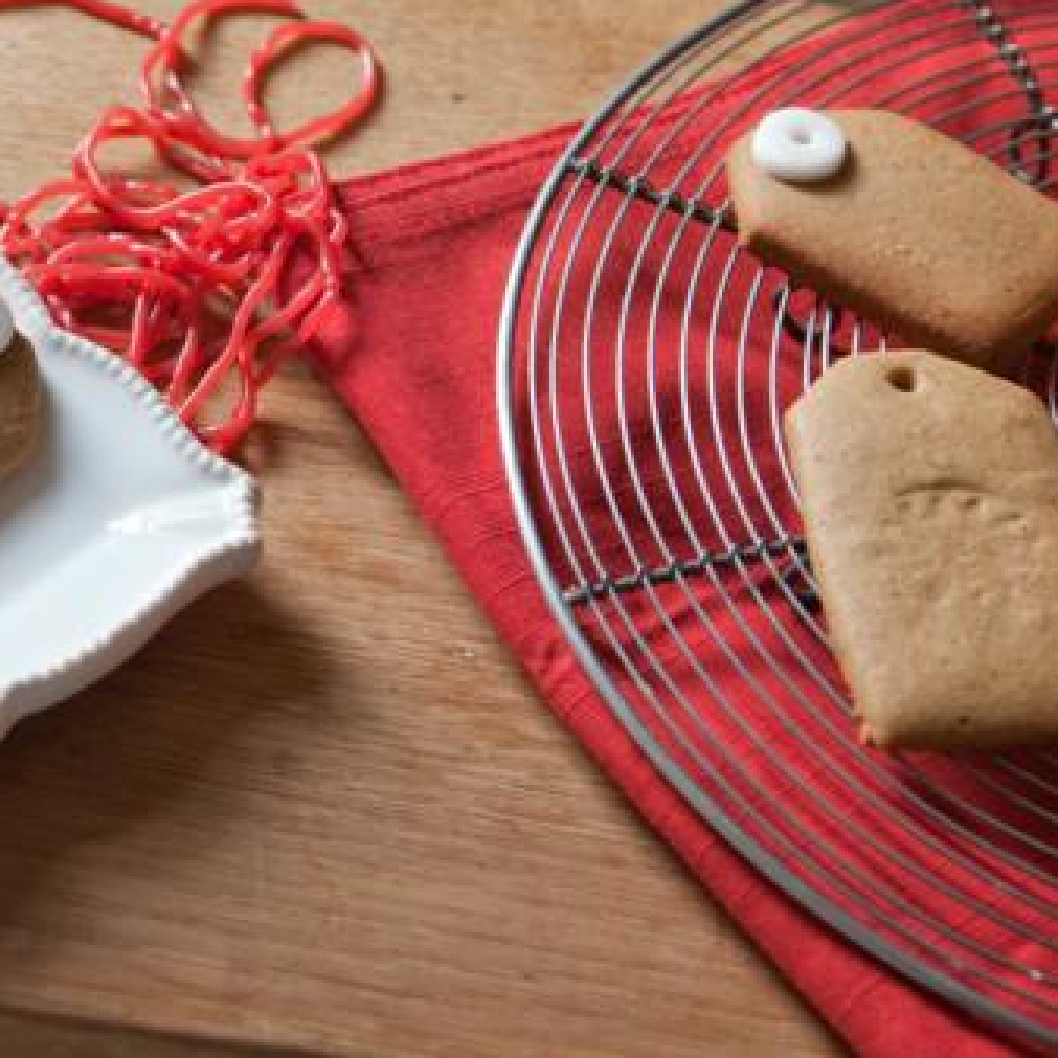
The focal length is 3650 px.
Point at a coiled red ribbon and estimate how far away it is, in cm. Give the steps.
Location: (199, 233)
Edges: (186, 422), (199, 1)
Size in the image = √((199 - 186)² + (422 - 1)²) = 421 px
Real size ≈ 9.2 cm
Distance = focal length · real size / size in the image = 3650 · 9.2 / 421 = 79.8 cm
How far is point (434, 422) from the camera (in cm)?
77.5
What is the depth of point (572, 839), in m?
0.724
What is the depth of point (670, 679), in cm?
73.4
